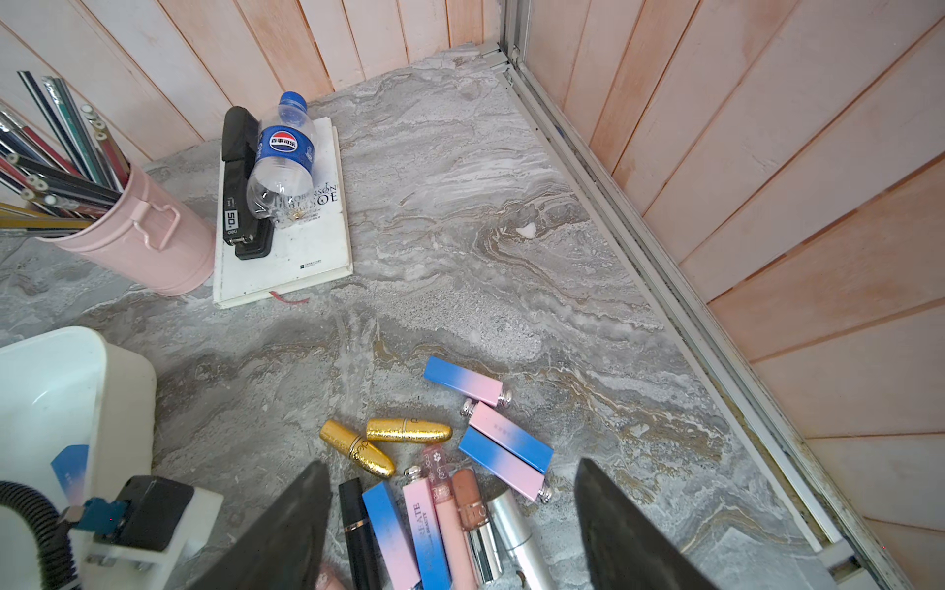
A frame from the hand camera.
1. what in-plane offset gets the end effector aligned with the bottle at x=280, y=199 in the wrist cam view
Left: 179 mm and up: 15 mm
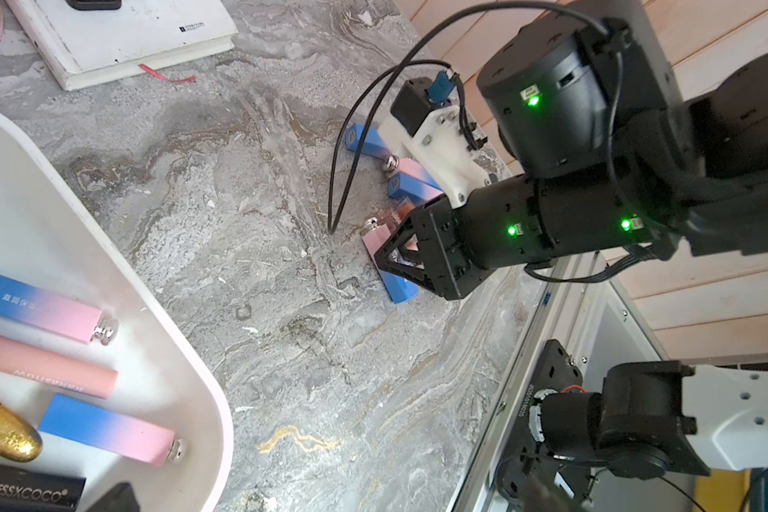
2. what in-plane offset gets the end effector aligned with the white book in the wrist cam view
Left: 124 mm and up: 113 mm
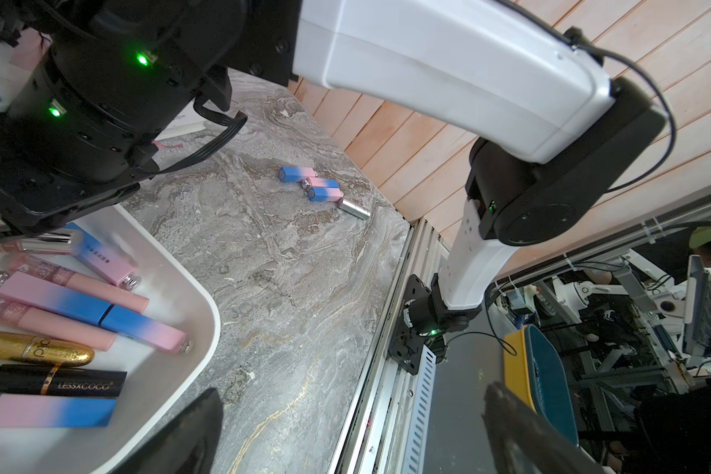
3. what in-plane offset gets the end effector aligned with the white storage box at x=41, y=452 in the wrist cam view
Left: 246 mm and down: 143 mm
